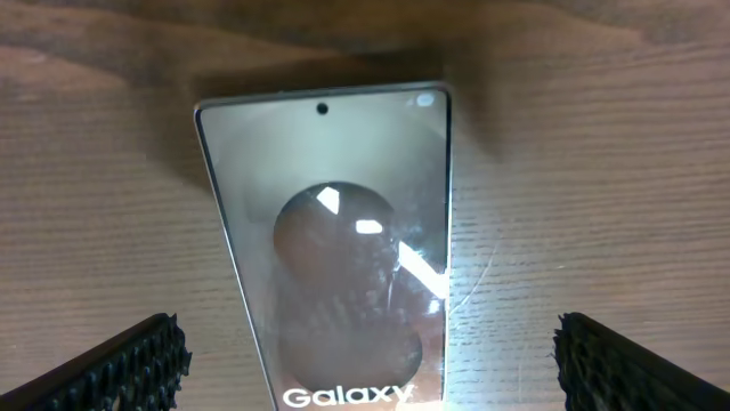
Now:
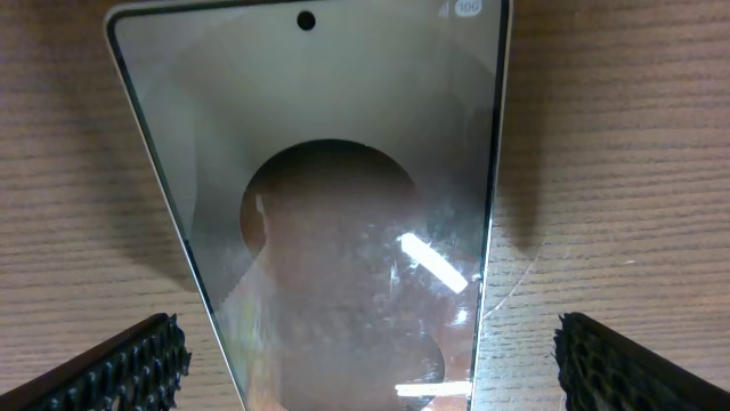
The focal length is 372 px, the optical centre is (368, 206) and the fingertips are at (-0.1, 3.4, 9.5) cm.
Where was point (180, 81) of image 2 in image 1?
[240, 148]
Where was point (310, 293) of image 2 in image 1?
[321, 290]
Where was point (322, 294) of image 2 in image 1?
[329, 290]
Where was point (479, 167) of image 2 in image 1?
[439, 200]
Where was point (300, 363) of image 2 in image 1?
[313, 345]
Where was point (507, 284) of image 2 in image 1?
[468, 285]
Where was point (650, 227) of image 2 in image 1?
[572, 241]
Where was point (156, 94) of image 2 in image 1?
[224, 156]
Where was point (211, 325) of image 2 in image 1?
[248, 318]
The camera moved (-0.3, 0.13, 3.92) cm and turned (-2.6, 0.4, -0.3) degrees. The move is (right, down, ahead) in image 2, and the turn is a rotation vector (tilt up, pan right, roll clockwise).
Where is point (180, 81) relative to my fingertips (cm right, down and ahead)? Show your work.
In image 1: (240, 148)
Lens distortion: small
With the camera's turn undone = (240, 148) rotated by (2.6, -0.4, 0.3) degrees = (236, 130)
Shift in x = 236 - 180 = 56 px
Pixels from centre = 236 - 368 = -132 px
Depth = (focal length × move right - pixels from centre × move ahead) / shift = (372 × (-0.3) - (-132) × 3.92) / 56 = (-111.6 - (-517.44)) / 56 = 405.84 / 56 = 7.2 cm
Right of the camera = (x - centre x) × depth / focal length = (180 - 368) × 7.2 / 372 = -3.6 cm
Down from the camera = (y - centre y) × depth / focal length = (81 - 206) × 7.2 / 372 = -2.4 cm
Offset = (right, down, depth) - fingertips = (-3.6, -2.4, 7.2) - (-0.1, 3.4, 9.5) = (-3.5, -5.8, -2.3) cm
Between the fingers? no
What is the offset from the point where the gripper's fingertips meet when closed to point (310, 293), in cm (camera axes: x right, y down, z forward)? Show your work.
In image 1: (321, 290)
Lens distortion: small
With the camera's turn undone = (321, 290) rotated by (2.6, -0.4, 0.3) degrees = (318, 272)
Shift in y = 272 - 293 = -21 px
Pixels from centre = 272 - 206 = 66 px
Depth = (focal length × move down - pixels from centre × move ahead) / shift = (372 × 0.13 - 66 × 3.92) / (-21) = (48.36 - 258.72) / (-21) = -210.36 / (-21) = 10.0 cm
Right of the camera = (x - centre x) × depth / focal length = (310 - 368) × 10.0 / 372 = -1.6 cm
Down from the camera = (y - centre y) × depth / focal length = (293 - 206) × 10.0 / 372 = 2.3 cm
Offset = (right, down, depth) - fingertips = (-1.6, 2.3, 10.0) - (-0.1, 3.4, 9.5) = (-1.5, -1.1, 0.5) cm
Between the fingers? maybe
